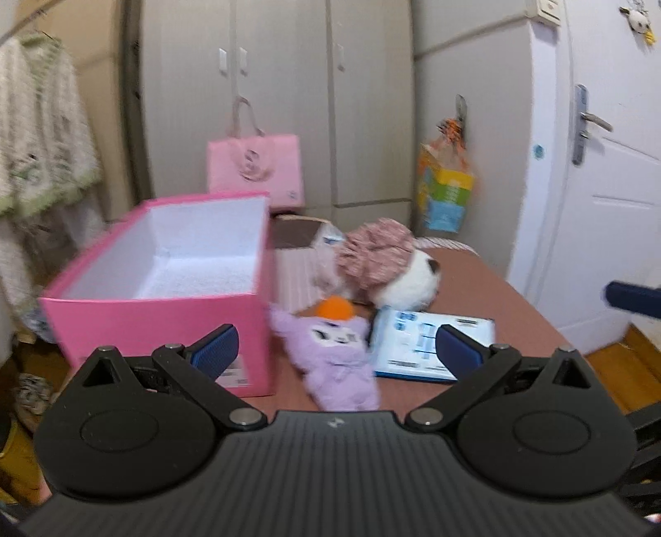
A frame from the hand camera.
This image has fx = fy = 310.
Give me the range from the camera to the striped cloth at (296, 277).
roughly 445 mm
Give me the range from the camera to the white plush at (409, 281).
roughly 325 mm
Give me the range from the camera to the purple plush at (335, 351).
roughly 247 mm
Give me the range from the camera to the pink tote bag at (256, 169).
roughly 988 mm
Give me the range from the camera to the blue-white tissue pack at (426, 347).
roughly 277 mm
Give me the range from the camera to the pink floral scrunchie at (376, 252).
roughly 338 mm
